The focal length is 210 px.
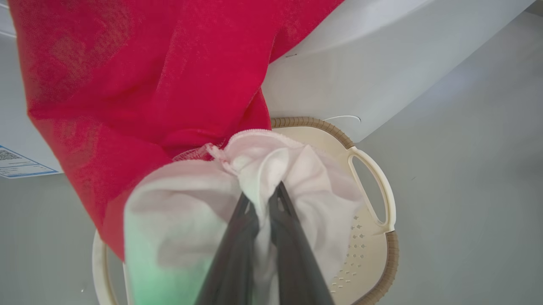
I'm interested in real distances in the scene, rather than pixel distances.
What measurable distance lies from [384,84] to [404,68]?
2.9 cm

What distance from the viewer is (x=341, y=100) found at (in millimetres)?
274

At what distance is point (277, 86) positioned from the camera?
8.58 inches

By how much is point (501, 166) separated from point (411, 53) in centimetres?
58.9

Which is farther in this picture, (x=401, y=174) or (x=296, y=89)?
(x=401, y=174)

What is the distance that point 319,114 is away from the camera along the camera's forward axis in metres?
0.30

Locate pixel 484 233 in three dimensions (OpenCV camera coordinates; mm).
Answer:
(463, 177, 430)

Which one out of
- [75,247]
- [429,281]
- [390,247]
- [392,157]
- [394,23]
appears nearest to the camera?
[394,23]

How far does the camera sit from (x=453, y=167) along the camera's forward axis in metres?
0.49

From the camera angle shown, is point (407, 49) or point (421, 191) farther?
point (421, 191)

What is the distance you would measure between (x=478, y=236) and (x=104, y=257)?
0.64 meters

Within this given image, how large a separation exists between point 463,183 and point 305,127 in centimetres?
46.0

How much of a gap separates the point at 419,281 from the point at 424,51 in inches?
15.19

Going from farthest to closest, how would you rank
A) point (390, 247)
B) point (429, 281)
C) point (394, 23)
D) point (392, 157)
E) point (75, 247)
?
point (392, 157) > point (429, 281) > point (75, 247) > point (390, 247) > point (394, 23)

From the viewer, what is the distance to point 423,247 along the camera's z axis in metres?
0.39

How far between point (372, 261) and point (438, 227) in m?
0.29

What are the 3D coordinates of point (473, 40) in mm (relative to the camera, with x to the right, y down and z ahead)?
(217, -121, 207)

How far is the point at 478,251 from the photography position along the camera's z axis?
411mm

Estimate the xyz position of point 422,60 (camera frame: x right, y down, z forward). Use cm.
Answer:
(17.0, -10.4, 22.5)

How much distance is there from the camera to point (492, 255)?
16.29 inches

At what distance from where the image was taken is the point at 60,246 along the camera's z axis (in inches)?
10.92

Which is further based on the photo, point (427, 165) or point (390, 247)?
point (427, 165)

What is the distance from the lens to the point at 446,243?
0.40 meters
